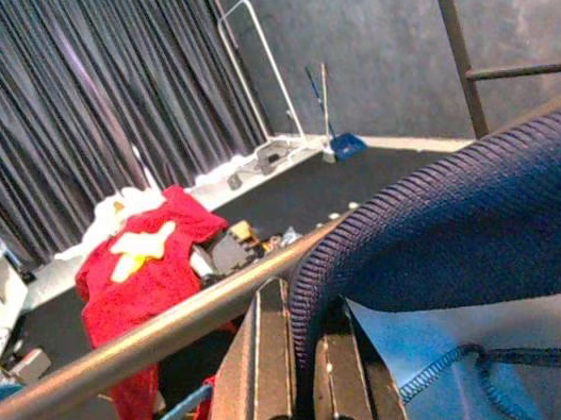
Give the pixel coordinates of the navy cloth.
(450, 205)
